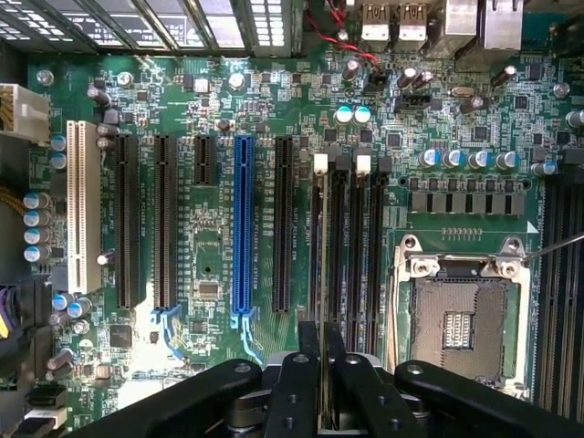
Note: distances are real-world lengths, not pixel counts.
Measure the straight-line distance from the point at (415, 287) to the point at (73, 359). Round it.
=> Approximately 0.19 m.
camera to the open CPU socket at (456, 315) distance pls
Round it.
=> 0.19 m.
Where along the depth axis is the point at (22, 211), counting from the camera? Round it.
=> Looks like 0.19 m.
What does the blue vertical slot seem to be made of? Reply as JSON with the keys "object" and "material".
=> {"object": "blue vertical slot", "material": "plastic"}
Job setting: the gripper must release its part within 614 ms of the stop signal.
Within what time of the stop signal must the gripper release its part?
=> It must release its part within 614 ms.
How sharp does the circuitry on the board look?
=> Mostly sharp and in focus
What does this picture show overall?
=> A black robotic gripper is positioned over a green computer motherboard with expansion slots, memory slots and a CPU socket.
